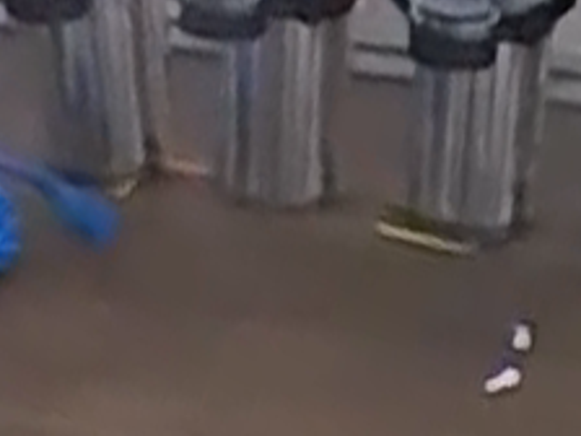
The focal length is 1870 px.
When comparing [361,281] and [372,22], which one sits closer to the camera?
[361,281]

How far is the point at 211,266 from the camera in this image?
4.067ft

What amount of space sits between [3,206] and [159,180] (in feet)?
0.416

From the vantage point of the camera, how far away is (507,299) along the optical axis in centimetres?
126.8

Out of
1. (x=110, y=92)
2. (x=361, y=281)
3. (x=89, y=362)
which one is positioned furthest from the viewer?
(x=110, y=92)

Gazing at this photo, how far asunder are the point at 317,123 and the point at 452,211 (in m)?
0.114

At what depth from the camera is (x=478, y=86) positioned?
1.261m

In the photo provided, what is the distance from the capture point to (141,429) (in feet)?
3.566

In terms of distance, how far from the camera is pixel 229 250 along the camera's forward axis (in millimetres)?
1257

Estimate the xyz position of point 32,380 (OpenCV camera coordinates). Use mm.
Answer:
(-149, 94, 1106)

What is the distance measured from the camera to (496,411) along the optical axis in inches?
44.70

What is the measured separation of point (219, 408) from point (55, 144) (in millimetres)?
358

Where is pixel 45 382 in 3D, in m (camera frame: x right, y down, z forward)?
(-0.141, 0.096, 1.102)

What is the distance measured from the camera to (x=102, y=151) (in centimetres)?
138.4

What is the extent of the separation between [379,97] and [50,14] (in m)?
0.260

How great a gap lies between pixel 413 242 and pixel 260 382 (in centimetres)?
18.5

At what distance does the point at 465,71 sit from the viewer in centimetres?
125.3

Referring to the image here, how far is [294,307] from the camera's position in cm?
119.9

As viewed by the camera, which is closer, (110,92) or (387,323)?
(387,323)

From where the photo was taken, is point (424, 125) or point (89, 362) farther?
point (424, 125)

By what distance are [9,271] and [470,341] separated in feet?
1.146

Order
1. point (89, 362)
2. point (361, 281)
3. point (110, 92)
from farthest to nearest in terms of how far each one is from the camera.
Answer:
point (110, 92) → point (361, 281) → point (89, 362)

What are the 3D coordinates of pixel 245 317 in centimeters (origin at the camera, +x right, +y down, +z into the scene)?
(-2.8, 6.3, 117.8)
